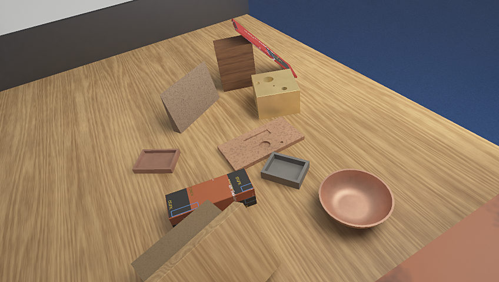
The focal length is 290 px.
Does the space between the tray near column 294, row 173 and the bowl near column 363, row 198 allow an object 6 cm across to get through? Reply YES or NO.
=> NO.
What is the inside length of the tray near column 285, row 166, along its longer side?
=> 6 cm.
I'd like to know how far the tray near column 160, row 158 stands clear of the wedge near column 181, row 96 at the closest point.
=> 6 cm.
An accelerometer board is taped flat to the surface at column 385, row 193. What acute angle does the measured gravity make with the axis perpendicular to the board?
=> 64 deg.
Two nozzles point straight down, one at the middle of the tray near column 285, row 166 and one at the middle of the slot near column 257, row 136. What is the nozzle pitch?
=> 11 cm.
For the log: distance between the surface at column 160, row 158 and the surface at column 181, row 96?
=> 15 cm.
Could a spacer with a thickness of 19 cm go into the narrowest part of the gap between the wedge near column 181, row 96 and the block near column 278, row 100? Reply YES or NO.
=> NO.
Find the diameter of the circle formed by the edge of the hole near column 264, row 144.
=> 2 cm.
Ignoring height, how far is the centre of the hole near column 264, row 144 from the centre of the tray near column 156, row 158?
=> 22 cm.
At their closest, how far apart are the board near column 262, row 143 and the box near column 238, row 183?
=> 3 cm.
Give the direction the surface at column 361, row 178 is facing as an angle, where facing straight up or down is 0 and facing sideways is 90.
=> 59 deg.
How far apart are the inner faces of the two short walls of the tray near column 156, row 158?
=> 7 cm.
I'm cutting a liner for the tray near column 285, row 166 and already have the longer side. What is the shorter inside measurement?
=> 5 cm.
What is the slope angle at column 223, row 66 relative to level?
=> 90 deg.
